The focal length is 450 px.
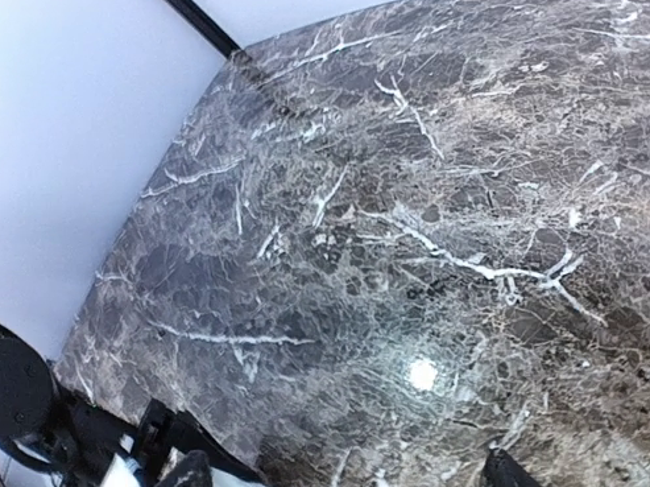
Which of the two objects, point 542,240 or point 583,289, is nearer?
point 583,289

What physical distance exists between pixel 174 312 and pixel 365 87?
34.1 centimetres

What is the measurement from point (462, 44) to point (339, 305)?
30.2 cm

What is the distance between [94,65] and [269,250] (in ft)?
1.871

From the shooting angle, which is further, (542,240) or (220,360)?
(220,360)

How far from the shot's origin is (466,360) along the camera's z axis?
0.274m

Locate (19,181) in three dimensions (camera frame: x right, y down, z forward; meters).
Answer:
(-0.528, -0.106, 0.652)

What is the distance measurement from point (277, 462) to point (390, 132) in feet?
1.031

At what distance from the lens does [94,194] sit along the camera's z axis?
75.1 centimetres

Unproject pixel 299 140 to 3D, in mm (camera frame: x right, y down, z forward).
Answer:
(-30, -120, 519)

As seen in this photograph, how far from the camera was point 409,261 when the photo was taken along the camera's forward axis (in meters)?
0.342

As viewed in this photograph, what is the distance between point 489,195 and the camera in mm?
324

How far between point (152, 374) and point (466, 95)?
44.4 cm

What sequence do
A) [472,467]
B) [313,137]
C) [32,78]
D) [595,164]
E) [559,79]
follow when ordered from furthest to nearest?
[32,78]
[313,137]
[559,79]
[595,164]
[472,467]

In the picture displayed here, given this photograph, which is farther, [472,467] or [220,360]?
[220,360]

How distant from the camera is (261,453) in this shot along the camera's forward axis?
33.5 centimetres

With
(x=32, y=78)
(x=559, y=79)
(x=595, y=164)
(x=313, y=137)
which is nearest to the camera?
(x=595, y=164)

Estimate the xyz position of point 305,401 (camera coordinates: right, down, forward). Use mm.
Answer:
(-16, 122, 335)

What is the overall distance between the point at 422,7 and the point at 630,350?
1.561ft

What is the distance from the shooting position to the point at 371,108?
1.534 feet

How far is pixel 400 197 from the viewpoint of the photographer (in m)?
0.381

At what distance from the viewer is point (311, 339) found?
36.2 cm

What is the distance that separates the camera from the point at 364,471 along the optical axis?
27.6cm
